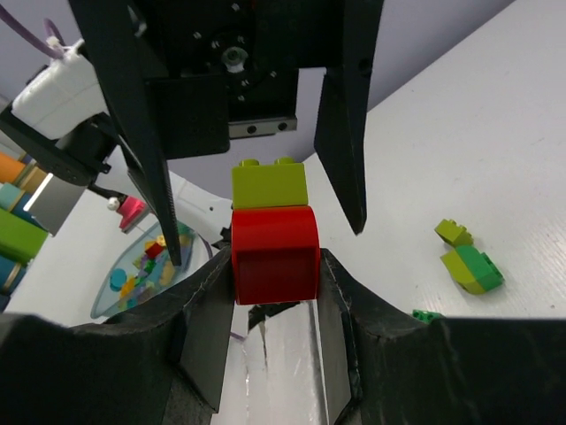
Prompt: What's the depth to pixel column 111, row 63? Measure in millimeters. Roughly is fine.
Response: 139mm

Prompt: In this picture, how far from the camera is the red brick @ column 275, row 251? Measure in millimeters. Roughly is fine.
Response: 126mm

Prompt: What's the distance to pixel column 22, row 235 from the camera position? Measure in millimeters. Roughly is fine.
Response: 2097mm

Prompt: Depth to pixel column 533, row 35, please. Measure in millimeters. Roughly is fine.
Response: 521mm

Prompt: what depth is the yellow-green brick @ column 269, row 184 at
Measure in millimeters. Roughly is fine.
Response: 145mm

